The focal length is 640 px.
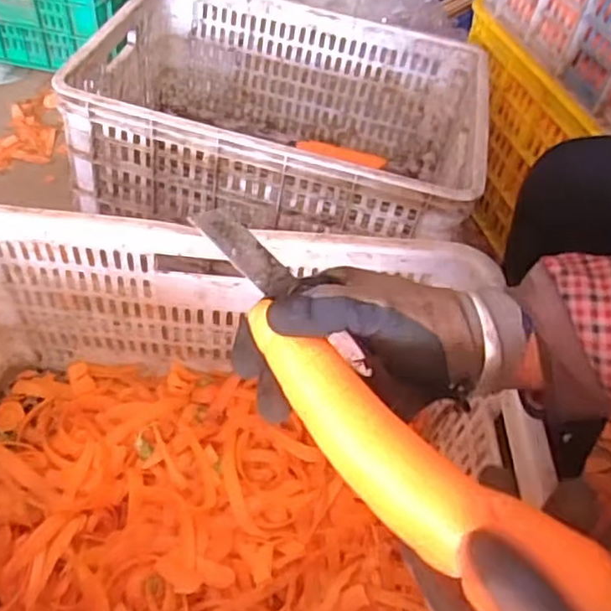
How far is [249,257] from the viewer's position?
1.277 ft

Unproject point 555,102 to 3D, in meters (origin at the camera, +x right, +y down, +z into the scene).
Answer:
(0.320, -0.265, 0.805)

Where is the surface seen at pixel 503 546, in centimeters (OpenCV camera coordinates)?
(7.5, 8.8, 28.0)

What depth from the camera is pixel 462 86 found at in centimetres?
92.3

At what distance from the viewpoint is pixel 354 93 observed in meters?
0.964

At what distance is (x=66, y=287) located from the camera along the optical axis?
2.119 ft

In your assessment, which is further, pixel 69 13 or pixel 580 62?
pixel 69 13

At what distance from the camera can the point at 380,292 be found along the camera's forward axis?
0.368m

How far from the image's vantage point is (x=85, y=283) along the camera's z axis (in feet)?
2.109

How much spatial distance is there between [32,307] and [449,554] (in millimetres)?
516

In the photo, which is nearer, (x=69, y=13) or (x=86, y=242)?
(x=86, y=242)

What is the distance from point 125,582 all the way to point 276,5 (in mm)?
738

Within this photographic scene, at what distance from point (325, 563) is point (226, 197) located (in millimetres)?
389

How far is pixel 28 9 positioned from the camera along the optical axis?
3.419 ft

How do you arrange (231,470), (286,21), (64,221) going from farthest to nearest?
1. (286,21)
2. (231,470)
3. (64,221)

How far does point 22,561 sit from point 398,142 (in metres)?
0.753

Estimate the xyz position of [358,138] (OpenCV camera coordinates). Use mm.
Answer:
(86, -280, 1027)

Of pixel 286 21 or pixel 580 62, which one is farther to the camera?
pixel 286 21

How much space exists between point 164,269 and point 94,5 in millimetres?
680

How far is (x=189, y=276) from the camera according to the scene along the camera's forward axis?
61.8 cm

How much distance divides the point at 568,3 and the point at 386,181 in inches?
13.36

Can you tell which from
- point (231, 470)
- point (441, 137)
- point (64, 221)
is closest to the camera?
point (64, 221)

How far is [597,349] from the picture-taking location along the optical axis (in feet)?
1.224
